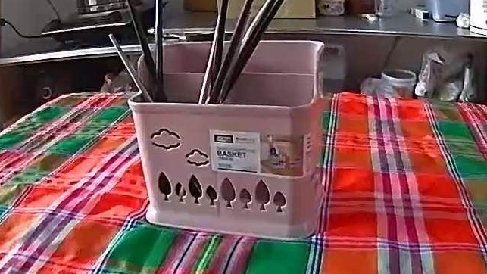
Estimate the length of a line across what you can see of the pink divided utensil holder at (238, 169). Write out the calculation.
Physical size: about 14.5 cm
Edge pixels: (138, 139), (320, 140)
Apparent size = sqrt((320 - 138)^2 + (140 - 139)^2) = 182 px
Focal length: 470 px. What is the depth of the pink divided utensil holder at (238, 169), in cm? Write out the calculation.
Distance from the camera = focal length * physical size / apparent size = 470 * 14.5 / 182 = 37.4 cm
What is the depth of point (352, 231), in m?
0.356
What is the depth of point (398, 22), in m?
1.274
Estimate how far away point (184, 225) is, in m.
0.397
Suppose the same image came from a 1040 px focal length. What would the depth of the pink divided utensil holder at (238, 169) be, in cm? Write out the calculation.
Distance from the camera = focal length * physical size / apparent size = 1040 * 14.5 / 182 = 82.9 cm
